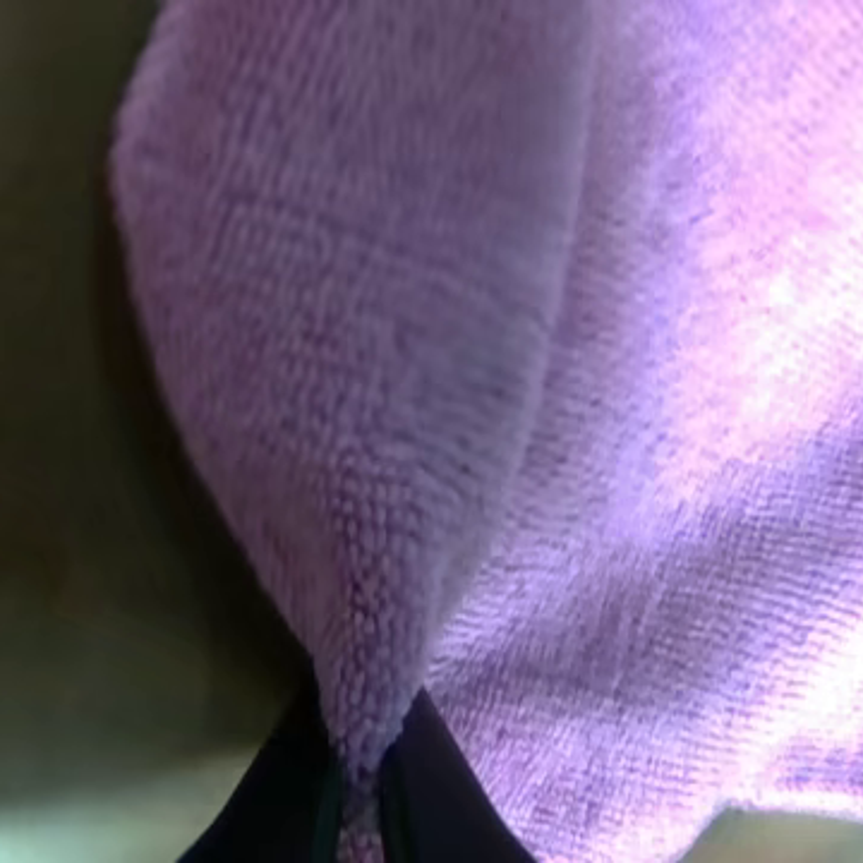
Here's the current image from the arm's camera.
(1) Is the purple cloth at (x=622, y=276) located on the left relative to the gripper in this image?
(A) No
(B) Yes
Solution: A
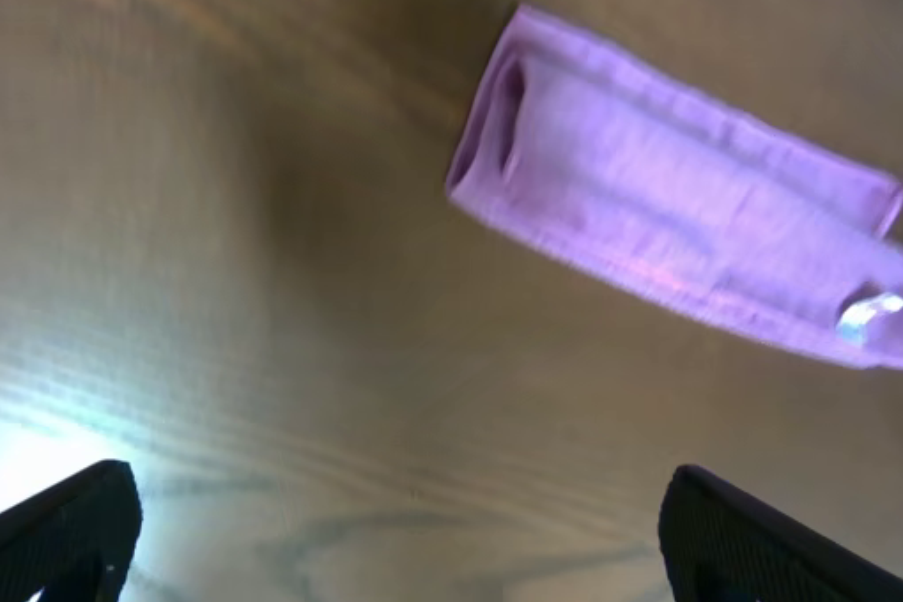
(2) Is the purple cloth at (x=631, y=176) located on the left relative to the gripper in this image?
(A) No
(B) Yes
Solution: A
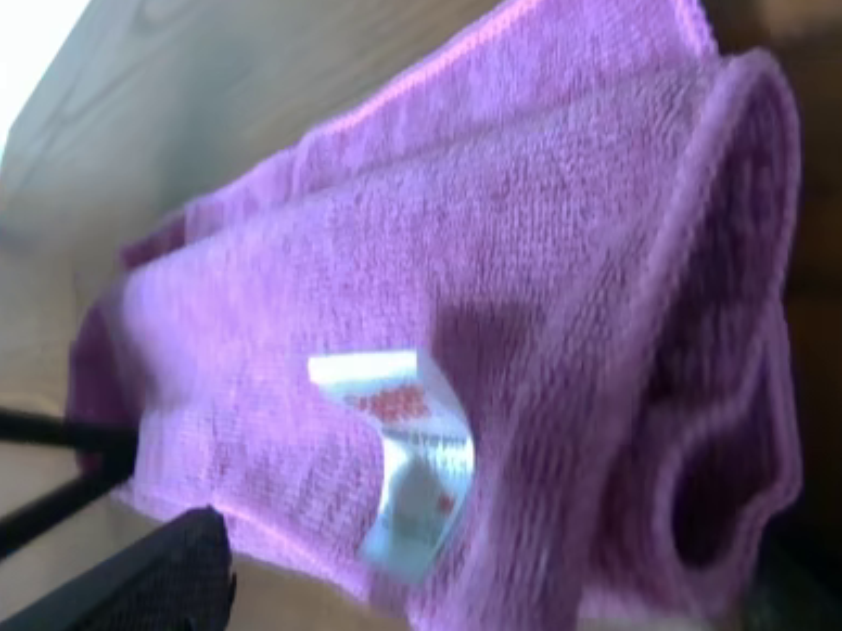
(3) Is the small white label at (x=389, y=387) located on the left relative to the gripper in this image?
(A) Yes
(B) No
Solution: A
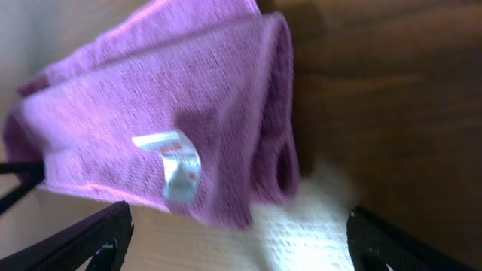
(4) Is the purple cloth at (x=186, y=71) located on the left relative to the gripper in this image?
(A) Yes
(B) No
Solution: A
